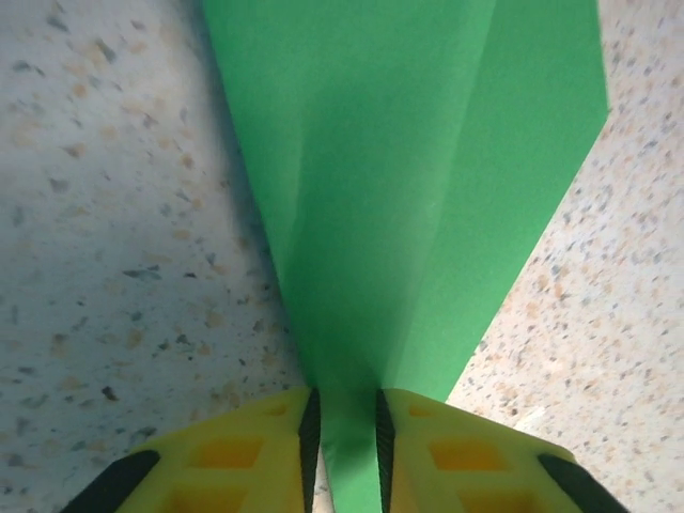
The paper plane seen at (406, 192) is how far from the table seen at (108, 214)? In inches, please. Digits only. 2.6
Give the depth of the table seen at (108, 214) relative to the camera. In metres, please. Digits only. 0.082
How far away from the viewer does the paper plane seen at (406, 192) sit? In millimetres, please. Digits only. 103
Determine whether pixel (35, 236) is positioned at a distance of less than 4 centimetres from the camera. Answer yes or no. No.
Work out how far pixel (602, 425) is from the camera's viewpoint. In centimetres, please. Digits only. 13.9
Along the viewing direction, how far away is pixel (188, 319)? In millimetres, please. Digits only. 89
